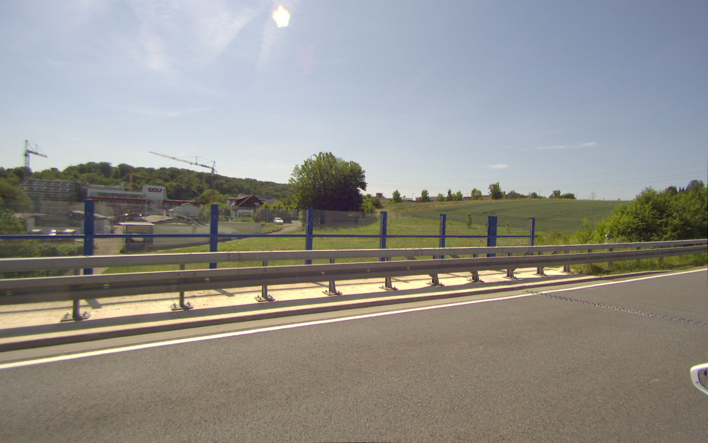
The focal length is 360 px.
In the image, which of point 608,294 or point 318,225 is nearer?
point 608,294

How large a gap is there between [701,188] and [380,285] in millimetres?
62439

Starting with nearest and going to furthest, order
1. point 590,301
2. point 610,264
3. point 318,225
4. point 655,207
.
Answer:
point 590,301 → point 610,264 → point 655,207 → point 318,225

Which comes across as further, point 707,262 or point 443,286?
point 707,262

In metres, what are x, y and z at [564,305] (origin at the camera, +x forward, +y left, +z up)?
(6.67, -3.82, -1.44)

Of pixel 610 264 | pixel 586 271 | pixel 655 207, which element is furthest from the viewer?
pixel 655 207

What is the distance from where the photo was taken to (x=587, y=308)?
21.0 ft

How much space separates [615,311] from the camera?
20.7 feet

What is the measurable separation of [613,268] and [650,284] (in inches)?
87.3

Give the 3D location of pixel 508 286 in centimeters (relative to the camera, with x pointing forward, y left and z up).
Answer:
(845, -354, -139)

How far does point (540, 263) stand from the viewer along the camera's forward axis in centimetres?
1054

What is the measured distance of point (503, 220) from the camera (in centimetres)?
6696

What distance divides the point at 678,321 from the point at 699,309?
53.0 inches

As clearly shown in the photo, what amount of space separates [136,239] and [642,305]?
245ft

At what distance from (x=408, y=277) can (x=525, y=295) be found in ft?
8.42

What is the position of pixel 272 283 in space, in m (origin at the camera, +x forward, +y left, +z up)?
(7.21, 1.67, -1.13)

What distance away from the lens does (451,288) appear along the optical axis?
766cm

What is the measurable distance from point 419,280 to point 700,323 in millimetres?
4742

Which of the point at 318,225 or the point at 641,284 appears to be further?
the point at 318,225

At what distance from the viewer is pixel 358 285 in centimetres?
752

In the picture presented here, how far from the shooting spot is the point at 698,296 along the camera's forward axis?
774 centimetres

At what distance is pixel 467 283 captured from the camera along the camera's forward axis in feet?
27.0

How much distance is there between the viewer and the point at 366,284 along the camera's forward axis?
7.70m
